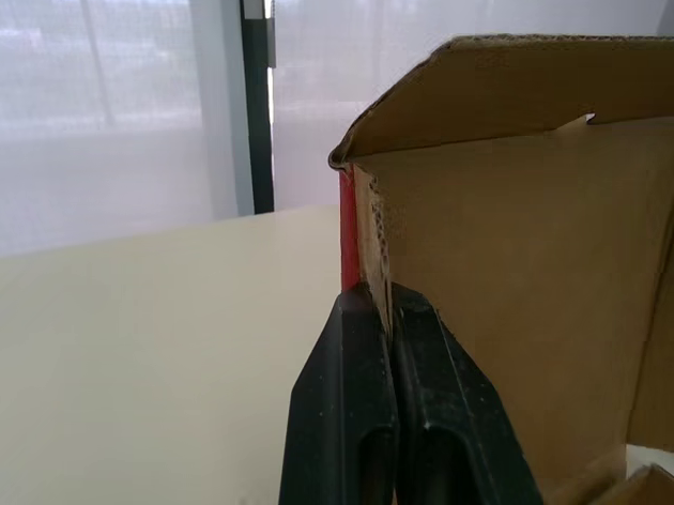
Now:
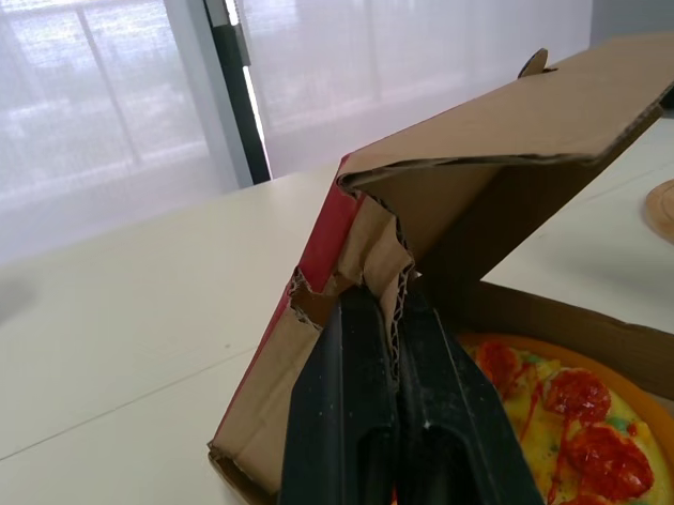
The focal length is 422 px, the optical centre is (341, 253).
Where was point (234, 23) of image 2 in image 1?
[268, 16]
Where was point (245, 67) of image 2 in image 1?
[270, 69]
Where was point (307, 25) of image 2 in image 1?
[346, 35]
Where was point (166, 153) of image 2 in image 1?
[161, 147]
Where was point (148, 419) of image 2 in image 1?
out of view
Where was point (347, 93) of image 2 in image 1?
hidden
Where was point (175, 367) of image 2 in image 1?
[159, 483]
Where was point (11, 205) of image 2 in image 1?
out of view
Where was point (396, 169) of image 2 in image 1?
on the gripper
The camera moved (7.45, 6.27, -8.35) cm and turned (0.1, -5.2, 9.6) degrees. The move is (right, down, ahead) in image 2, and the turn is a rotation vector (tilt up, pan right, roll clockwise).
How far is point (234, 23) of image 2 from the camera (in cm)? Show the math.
In image 1: (268, 16)
Lens distortion: small
With the camera's turn undone = (268, 16) rotated by (-0.1, 5.2, -9.6) degrees = (269, 33)
Shift in x = 269 - 234 = 35 px
Pixels from centre = 269 - 341 = -72 px
Depth = (focal length · move right - pixels from centre · move ahead) / shift = (422 · 7.45 - (-72) · (-8.35)) / 35 = (3143.9 - 601.2) / 35 = 2542.7 / 35 = 72.6 cm
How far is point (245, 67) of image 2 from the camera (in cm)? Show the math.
In image 1: (270, 69)
Lens distortion: small
With the camera's turn undone = (270, 69) rotated by (-0.1, 5.2, -9.6) degrees = (280, 83)
Shift in x = 280 - 245 = 35 px
Pixels from centre = 280 - 341 = -61 px
Depth = (focal length · move right - pixels from centre · move ahead) / shift = (422 · 7.45 - (-61) · (-8.35)) / 35 = (3143.9 - 509.35) / 35 = 2634.55 / 35 = 75.3 cm
